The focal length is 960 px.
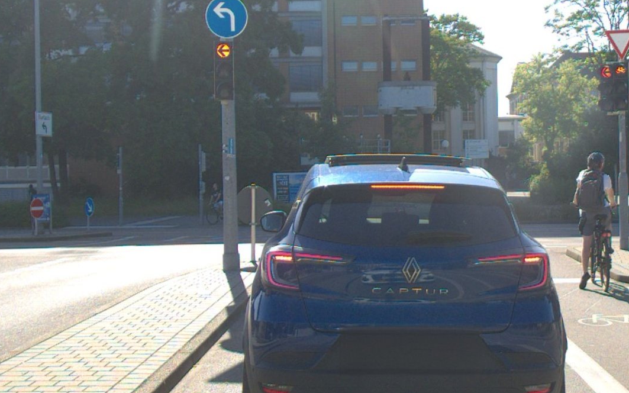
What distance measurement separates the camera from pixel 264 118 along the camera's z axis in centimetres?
6427

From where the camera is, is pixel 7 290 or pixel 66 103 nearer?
pixel 7 290

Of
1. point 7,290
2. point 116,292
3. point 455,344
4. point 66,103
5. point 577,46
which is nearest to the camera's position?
point 455,344

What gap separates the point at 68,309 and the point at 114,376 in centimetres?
447

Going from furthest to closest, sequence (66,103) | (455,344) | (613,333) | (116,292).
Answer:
1. (66,103)
2. (116,292)
3. (613,333)
4. (455,344)

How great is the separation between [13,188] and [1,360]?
6257 cm

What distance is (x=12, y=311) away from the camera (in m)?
11.3

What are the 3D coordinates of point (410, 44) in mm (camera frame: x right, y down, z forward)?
(7997, -12046, 79061)

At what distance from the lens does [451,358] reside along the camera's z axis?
5035 mm

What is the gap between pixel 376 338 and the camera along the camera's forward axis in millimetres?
4869

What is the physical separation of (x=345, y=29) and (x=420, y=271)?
75.7 m

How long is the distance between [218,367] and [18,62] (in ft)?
152

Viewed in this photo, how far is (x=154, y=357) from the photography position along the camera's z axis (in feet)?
24.4

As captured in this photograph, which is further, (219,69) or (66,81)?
(219,69)

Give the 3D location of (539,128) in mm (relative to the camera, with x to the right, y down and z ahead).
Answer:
(18506, -5308, 77302)

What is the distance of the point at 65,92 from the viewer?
4929 centimetres

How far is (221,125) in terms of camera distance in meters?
52.9

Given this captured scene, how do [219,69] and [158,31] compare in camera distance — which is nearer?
[158,31]

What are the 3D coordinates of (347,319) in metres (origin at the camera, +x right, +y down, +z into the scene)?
(0.17, 0.59, 4.84)

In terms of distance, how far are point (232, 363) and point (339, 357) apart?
9.82 feet

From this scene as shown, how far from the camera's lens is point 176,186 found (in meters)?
57.6

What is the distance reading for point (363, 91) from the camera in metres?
79.3

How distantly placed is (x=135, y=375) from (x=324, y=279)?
94.5 inches
